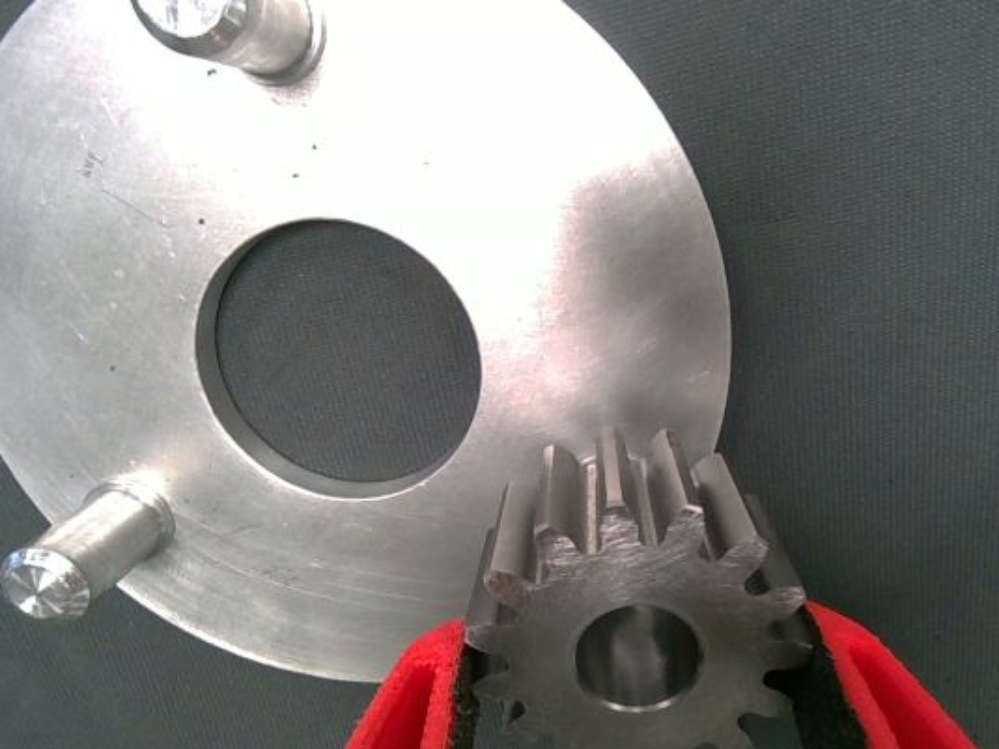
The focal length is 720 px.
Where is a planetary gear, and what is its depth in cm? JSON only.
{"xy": [637, 634], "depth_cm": 9.2}
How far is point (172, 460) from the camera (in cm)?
13.4
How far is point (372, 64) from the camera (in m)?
0.109
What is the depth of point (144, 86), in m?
0.110
